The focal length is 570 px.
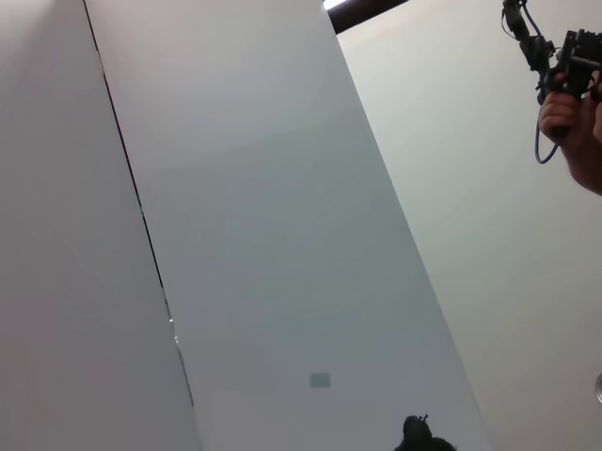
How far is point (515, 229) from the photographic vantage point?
79.59 inches

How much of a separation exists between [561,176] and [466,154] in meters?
0.33

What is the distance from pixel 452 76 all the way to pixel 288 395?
5.485ft

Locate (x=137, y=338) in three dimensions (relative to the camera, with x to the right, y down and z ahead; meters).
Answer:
(-0.230, 0.162, 0.844)

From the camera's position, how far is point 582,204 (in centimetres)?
197.8

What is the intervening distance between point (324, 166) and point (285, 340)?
0.28 m

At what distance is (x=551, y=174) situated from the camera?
6.631 ft

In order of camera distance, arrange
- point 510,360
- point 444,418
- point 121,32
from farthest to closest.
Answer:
point 510,360 > point 121,32 > point 444,418

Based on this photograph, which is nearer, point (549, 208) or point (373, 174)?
point (373, 174)

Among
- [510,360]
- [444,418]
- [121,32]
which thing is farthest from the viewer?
[510,360]

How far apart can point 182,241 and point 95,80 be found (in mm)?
316

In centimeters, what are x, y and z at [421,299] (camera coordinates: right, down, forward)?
(18.5, 10.4, 83.4)

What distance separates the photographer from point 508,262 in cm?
201.3

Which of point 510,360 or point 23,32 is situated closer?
point 23,32

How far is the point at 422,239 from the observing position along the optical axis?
211.0 centimetres

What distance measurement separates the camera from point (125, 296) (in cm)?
85.3

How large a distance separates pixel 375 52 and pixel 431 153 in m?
0.49

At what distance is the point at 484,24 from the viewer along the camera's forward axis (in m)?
2.18

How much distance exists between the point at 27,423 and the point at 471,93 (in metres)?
1.94

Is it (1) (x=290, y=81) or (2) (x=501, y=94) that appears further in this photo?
(2) (x=501, y=94)

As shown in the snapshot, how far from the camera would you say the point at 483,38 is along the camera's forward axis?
7.139 ft

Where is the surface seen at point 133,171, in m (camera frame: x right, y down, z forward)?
(-0.275, -0.097, 0.978)

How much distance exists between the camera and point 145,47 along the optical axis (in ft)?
3.30
